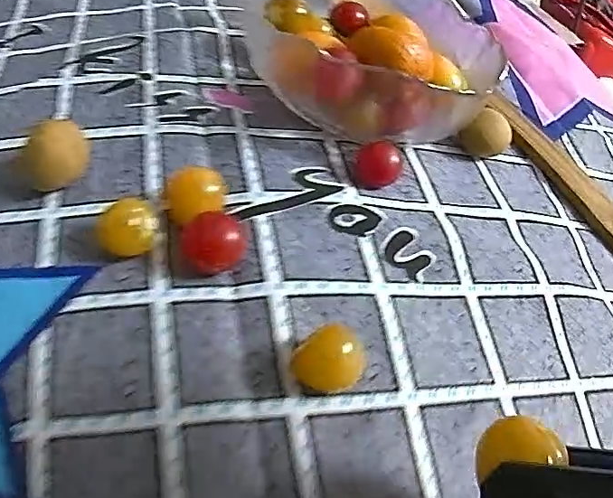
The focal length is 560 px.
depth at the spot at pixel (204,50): 28.1 centimeters
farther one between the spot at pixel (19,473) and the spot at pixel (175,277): the spot at pixel (175,277)
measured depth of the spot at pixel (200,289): 18.5 centimeters
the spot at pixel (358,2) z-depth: 29.6 centimeters
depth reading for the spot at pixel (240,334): 17.8 centimeters
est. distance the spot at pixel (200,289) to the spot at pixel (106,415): 5.4 centimeters
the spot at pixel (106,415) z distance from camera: 15.0 centimeters
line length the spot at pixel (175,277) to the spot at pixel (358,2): 20.2 centimeters
